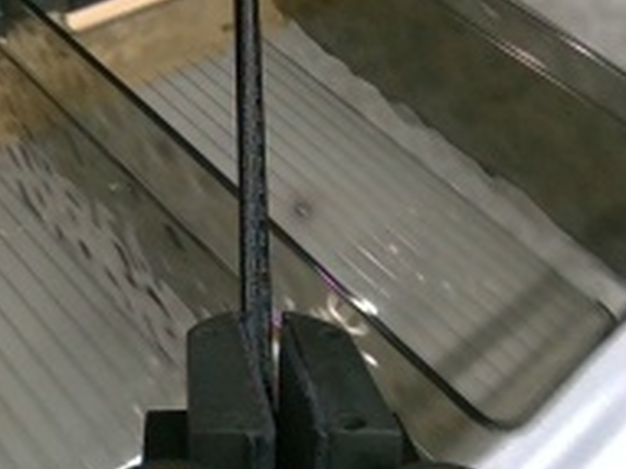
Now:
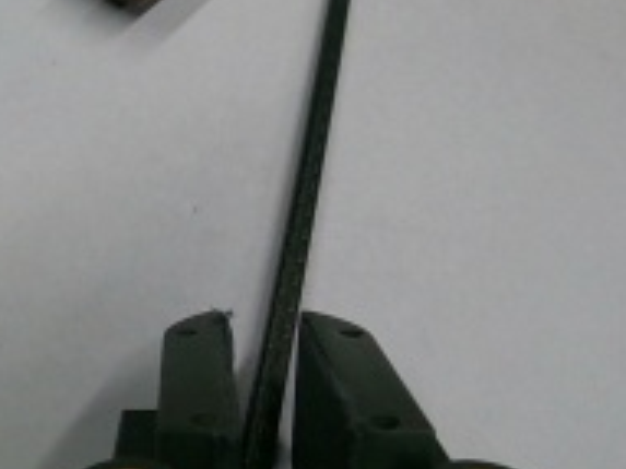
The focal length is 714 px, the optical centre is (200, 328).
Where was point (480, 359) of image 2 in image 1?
out of view
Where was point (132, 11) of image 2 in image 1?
out of view
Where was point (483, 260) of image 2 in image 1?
out of view
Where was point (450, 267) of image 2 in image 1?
out of view
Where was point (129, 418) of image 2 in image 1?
on the gripper
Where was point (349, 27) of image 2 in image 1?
out of view
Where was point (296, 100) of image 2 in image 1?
out of view
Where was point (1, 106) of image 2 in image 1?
out of view
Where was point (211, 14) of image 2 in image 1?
out of view
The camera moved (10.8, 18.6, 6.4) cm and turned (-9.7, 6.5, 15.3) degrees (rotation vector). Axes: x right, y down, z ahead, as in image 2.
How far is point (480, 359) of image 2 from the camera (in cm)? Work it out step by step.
In image 1: out of view, so can't triangulate
Depth ≈ 12.4 cm
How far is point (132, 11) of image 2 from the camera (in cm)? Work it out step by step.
In image 1: out of view, so can't triangulate
Depth ≈ 15.2 cm
